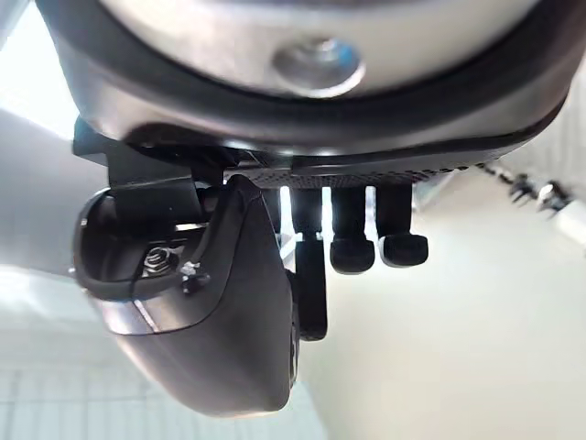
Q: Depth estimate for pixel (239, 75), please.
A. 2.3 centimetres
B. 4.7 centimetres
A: B. 4.7 centimetres
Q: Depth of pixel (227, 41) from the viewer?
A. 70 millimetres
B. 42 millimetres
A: B. 42 millimetres
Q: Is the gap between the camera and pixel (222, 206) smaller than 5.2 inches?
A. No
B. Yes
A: B. Yes
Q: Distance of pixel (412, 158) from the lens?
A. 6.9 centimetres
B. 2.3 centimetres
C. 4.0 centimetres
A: A. 6.9 centimetres
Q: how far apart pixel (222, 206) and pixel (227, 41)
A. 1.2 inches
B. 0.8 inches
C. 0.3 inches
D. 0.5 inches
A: A. 1.2 inches
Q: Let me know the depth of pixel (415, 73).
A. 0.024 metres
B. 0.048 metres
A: B. 0.048 metres
